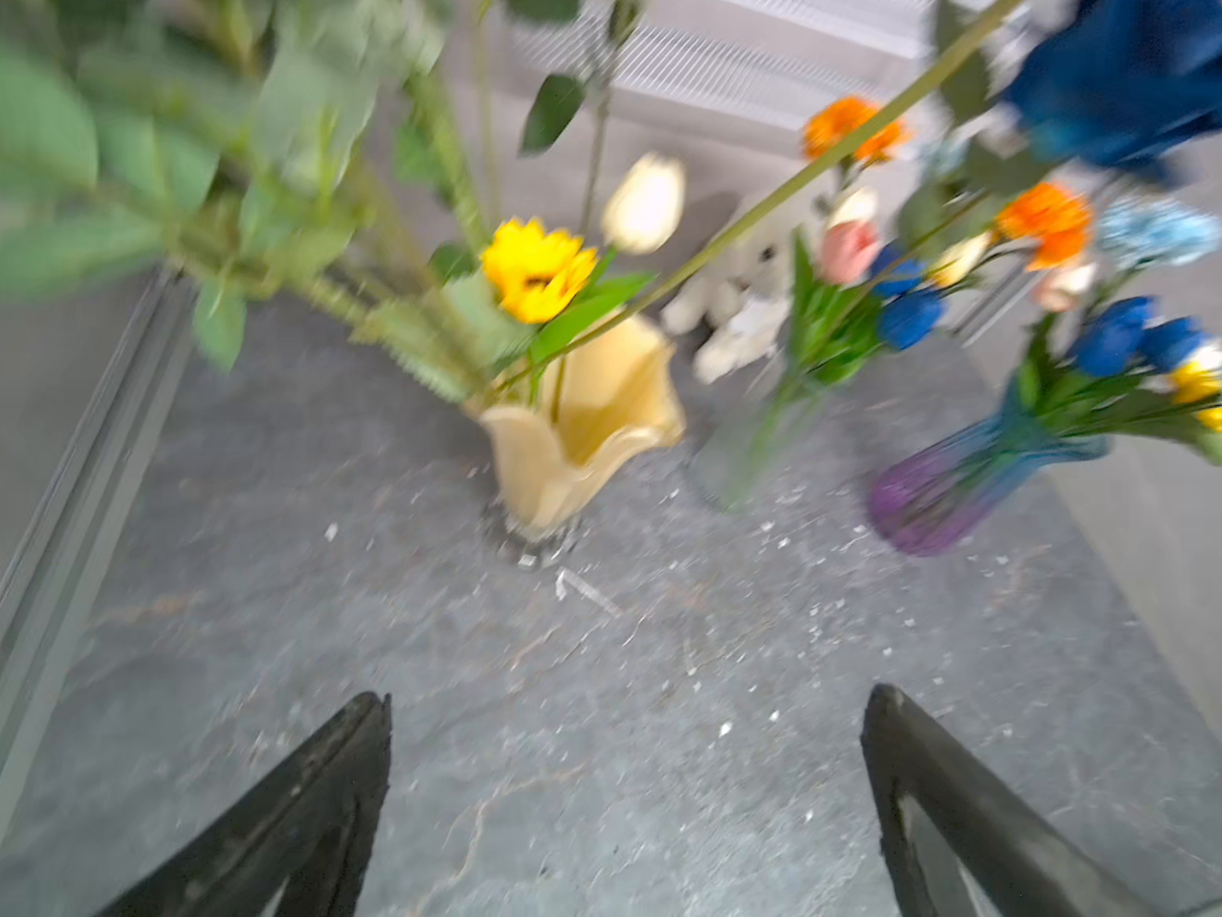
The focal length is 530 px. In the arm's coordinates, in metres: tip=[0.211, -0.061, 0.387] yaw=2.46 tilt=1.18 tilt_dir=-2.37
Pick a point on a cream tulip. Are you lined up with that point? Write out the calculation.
Cream tulip: at (645, 206)
Spot straight below the gripper: (483, 850)
Error right in the image ≈ 0.018 m
Error up in the image ≈ 0.223 m
Image right, in the arm's axes = (cos(yaw), sin(yaw)) = (cos(2.46), sin(2.46)) = (-0.777, 0.630)
Image up, in the arm's axes = (-sin(yaw), cos(yaw)) = (-0.630, -0.777)
Move = error right · image right + error up · image up = 0.018 · (-0.777, 0.630) + 0.223 · (-0.630, -0.777) = (-0.154, -0.162) m
Goal = tip + move = (0.211, -0.061) + (-0.154, -0.162) = (0.057, -0.223) m
Distance to move = √((-0.154)² + (-0.162)²) = 0.224 m
Lined up (within 0.02 m)? 0.224 ≥ 0.02, so no
